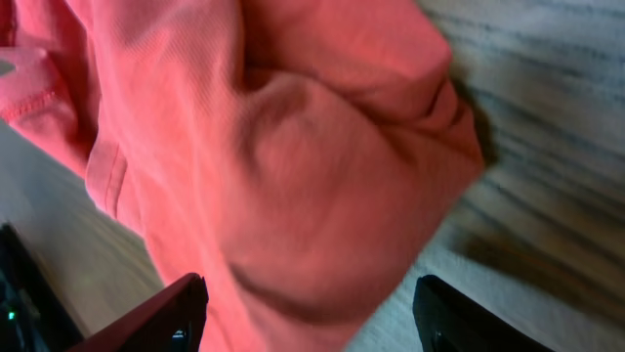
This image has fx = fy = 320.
Please tell me the depth of the red cloth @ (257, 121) as seen from the camera.
0.091 m.
Could you work out how far sideways the hand has to go to line up with the red cloth?
Left by 0.015 m.
